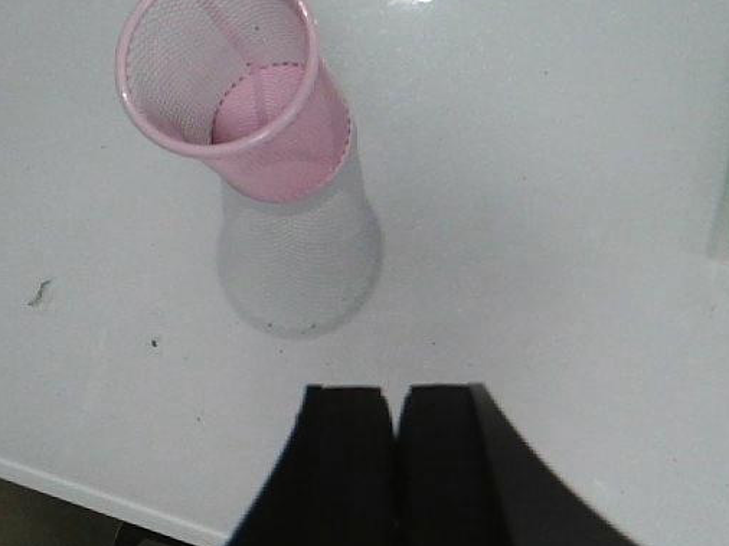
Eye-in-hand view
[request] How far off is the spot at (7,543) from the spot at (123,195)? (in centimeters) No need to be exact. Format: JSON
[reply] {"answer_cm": 100}
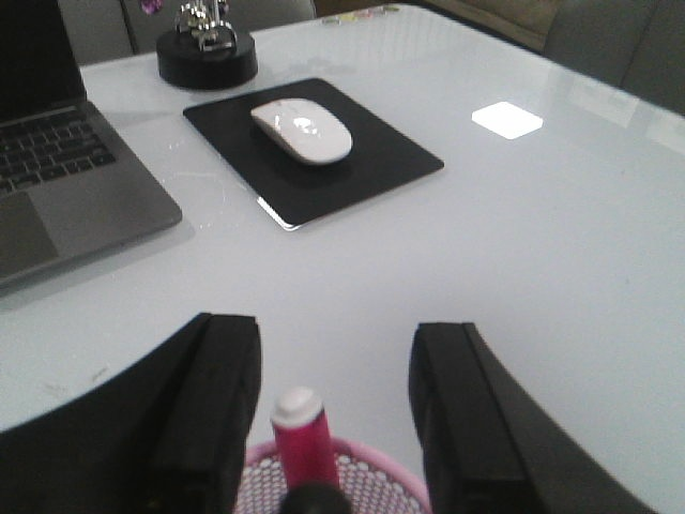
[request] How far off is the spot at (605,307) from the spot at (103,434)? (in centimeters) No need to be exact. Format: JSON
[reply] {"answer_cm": 35}
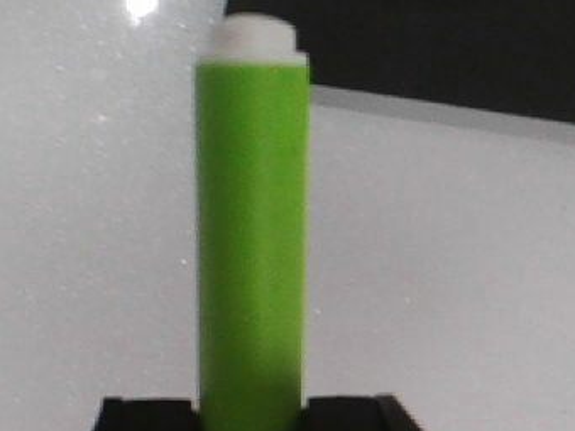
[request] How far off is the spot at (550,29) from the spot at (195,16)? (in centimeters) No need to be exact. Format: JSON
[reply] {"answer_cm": 11}
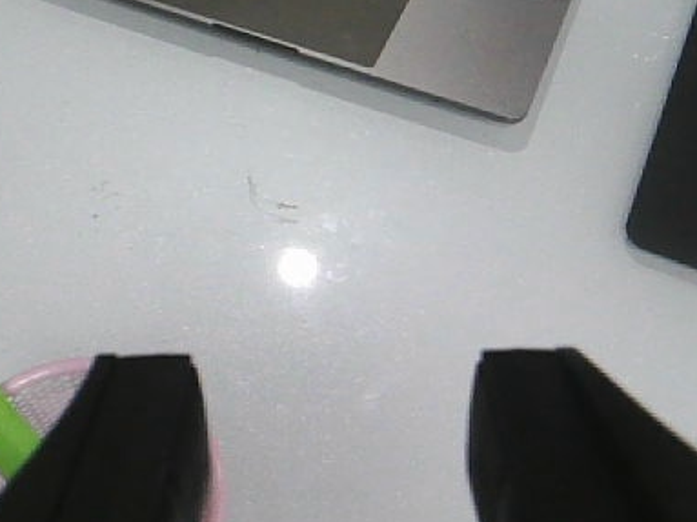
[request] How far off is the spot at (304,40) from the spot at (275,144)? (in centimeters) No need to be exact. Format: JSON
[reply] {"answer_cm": 7}
